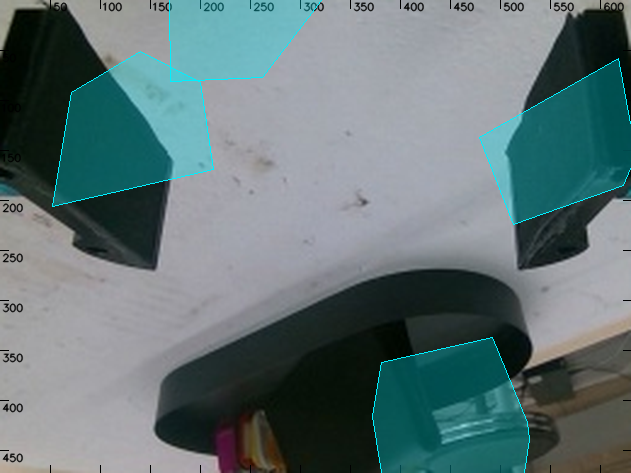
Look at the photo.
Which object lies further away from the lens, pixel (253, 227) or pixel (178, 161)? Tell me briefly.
My answer is pixel (253, 227).
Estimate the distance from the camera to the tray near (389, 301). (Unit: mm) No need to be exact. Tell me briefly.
It's about 295 mm away.
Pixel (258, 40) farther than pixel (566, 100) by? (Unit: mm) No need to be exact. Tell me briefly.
It's 112 mm deeper.
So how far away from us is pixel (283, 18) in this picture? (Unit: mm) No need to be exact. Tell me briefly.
Looks like 179 mm.
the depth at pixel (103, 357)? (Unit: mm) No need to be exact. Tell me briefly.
Somewhere near 373 mm.
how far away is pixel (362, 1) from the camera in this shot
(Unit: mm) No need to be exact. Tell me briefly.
It's roughly 174 mm from the lens.
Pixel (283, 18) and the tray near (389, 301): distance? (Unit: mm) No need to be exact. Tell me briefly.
It's about 168 mm.
